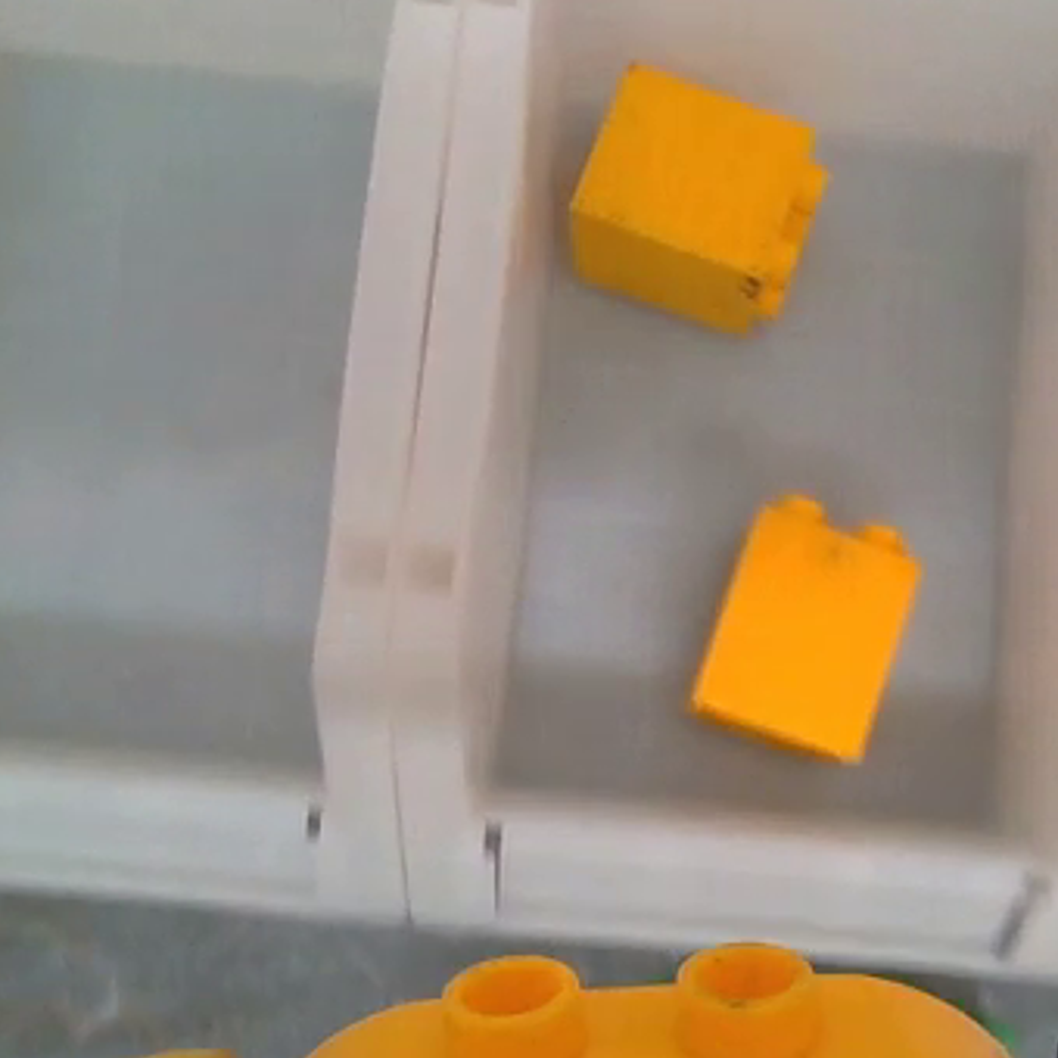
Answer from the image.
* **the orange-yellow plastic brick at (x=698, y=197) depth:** 8.9 inches.
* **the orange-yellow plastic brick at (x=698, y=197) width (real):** 1.7 inches.
